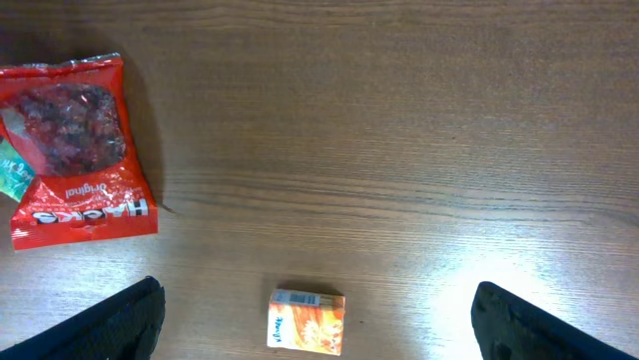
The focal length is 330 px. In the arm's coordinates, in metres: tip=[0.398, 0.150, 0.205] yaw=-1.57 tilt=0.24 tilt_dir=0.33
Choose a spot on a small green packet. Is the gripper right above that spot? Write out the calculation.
Small green packet: pixel (16, 171)
Going straight down, the gripper lands at: (335, 171)
Error right in the image: about -0.295 m
Error up in the image: about -0.001 m
Image right, in the arm's axes = (cos(yaw), sin(yaw)) = (cos(-1.57), sin(-1.57)) = (0.001, -1.000)
Image up, in the arm's axes = (-sin(yaw), cos(yaw)) = (1.000, 0.001)
Move = error right * image right + error up * image up = -0.295 * (0.001, -1.000) + (-0.001) * (1.000, 0.001) = (-0.001, 0.295) m
New position = tip + move = (0.398, 0.150) + (-0.001, 0.295) = (0.397, 0.445) m
Distance to move = sqrt((-0.001)^2 + 0.295^2) = 0.295 m
Lined up (within 0.02 m)? 0.295 >= 0.02, so no
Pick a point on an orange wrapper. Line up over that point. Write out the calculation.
Orange wrapper: pixel (305, 313)
Going straight down, the gripper lands at: (335, 171)
Error right in the image: about -0.026 m
Error up in the image: about -0.133 m
Image right, in the arm's axes = (cos(yaw), sin(yaw)) = (cos(-1.57), sin(-1.57)) = (0.001, -1.000)
Image up, in the arm's axes = (-sin(yaw), cos(yaw)) = (1.000, 0.001)
Move = error right * image right + error up * image up = -0.026 * (0.001, -1.000) + (-0.133) * (1.000, 0.001) = (-0.133, 0.026) m
New position = tip + move = (0.398, 0.150) + (-0.133, 0.026) = (0.265, 0.176) m
Distance to move = sqrt((-0.133)^2 + 0.026^2) = 0.136 m
Already lined up (within 0.02 m)? 0.136 >= 0.02, so no
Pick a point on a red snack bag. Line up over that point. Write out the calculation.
Red snack bag: pixel (87, 201)
Going straight down, the gripper lands at: (335, 171)
Error right in the image: about -0.219 m
Error up in the image: about -0.024 m
Image right, in the arm's axes = (cos(yaw), sin(yaw)) = (cos(-1.57), sin(-1.57)) = (0.001, -1.000)
Image up, in the arm's axes = (-sin(yaw), cos(yaw)) = (1.000, 0.001)
Move = error right * image right + error up * image up = -0.219 * (0.001, -1.000) + (-0.024) * (1.000, 0.001) = (-0.024, 0.219) m
New position = tip + move = (0.398, 0.150) + (-0.024, 0.219) = (0.374, 0.369) m
Distance to move = sqrt((-0.024)^2 + 0.219^2) = 0.220 m
Already lined up (within 0.02 m)? 0.220 >= 0.02, so no
